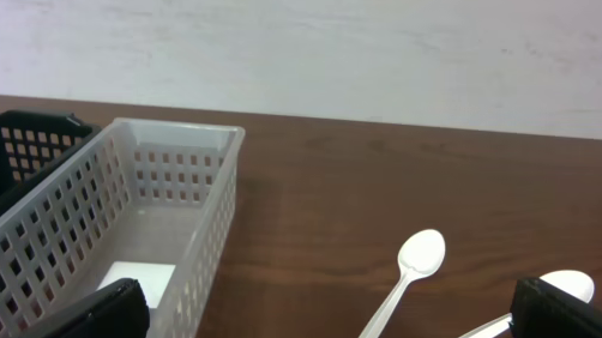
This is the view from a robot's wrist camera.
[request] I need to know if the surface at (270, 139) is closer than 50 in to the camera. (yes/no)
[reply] Yes.
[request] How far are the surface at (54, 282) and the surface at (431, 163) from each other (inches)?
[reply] About 16.9 in.
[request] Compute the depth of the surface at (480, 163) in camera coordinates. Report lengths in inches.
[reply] About 20.5 in.
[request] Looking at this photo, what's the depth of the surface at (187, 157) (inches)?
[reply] About 14.7 in.
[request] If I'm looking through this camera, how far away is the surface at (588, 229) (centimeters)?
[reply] About 40.6 cm.
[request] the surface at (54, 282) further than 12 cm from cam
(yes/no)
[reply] Yes.
